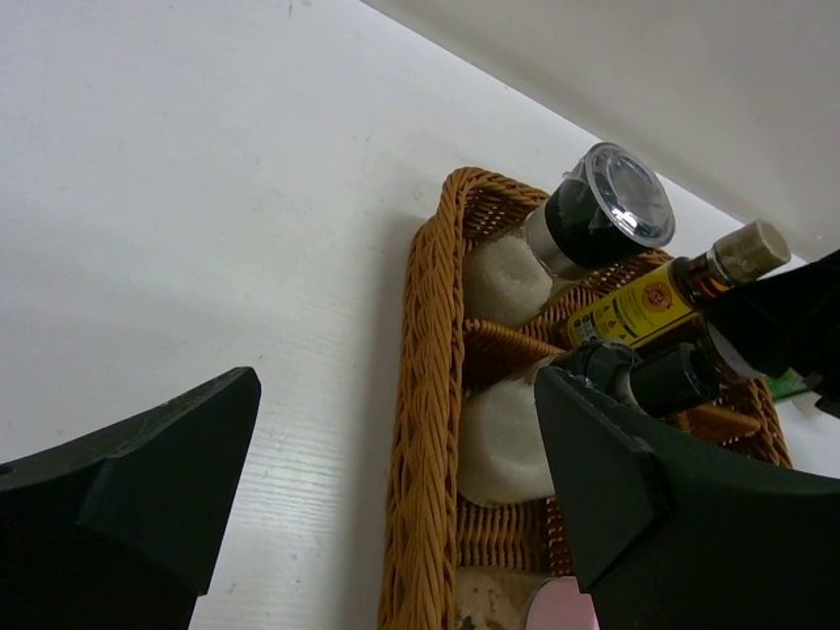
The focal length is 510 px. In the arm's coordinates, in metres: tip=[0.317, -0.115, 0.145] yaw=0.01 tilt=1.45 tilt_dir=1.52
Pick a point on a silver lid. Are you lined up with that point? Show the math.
Silver lid: pixel (628, 190)
Where the gripper would land if lowered vertically: (266, 481)
Gap right in the picture ≈ 0.122 m
Gap up in the picture ≈ 0.127 m
Picture right, in the arm's axes = (cos(yaw), sin(yaw)) = (cos(0.01), sin(0.01)) = (1.000, 0.010)
Picture up, in the arm's axes = (-sin(yaw), cos(yaw)) = (-0.010, 1.000)
Move = gap right × picture right + gap up × picture up = 0.122 × (1.000, 0.010) + 0.127 × (-0.010, 1.000) = (0.121, 0.128) m
New position = tip + move = (0.317, -0.115) + (0.121, 0.128) = (0.438, 0.013) m
Distance to move = √(0.121² + 0.128²) = 0.176 m
Lined up (within 0.02 m)? 0.176 ≥ 0.02, so no
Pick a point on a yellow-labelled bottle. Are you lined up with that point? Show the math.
Yellow-labelled bottle: pixel (660, 301)
Where the gripper would land if lowered vertically: (266, 481)
Gap right in the picture ≈ 0.196 m
Gap up in the picture ≈ 0.110 m
Picture right, in the arm's axes = (cos(yaw), sin(yaw)) = (cos(0.01), sin(0.01)) = (1.000, 0.010)
Picture up, in the arm's axes = (-sin(yaw), cos(yaw)) = (-0.010, 1.000)
Move = gap right × picture right + gap up × picture up = 0.196 × (1.000, 0.010) + 0.110 × (-0.010, 1.000) = (0.195, 0.112) m
New position = tip + move = (0.317, -0.115) + (0.195, 0.112) = (0.512, -0.003) m
Distance to move = √(0.195² + 0.112²) = 0.225 m
Lined up (within 0.02 m)? 0.225 ≥ 0.02, so no
